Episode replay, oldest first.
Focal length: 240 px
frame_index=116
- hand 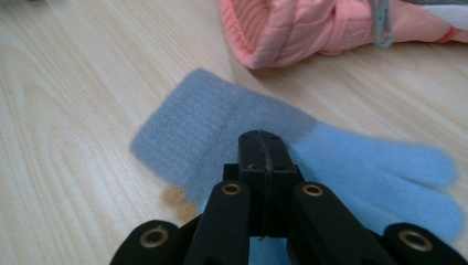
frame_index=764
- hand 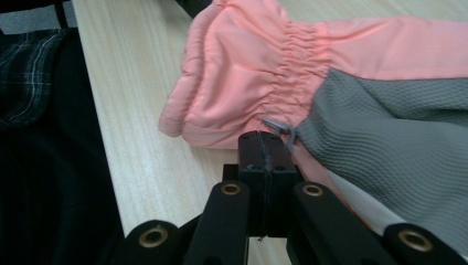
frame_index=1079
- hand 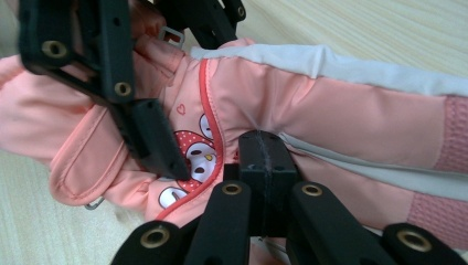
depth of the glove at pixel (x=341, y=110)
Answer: 85 mm.
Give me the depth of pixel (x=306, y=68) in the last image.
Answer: 87 mm.
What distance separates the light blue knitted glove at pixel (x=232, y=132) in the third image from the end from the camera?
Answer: 112 mm.
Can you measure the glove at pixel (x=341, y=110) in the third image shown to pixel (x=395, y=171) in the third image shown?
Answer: 29 mm.
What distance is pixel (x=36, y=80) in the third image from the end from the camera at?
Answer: 149 mm.
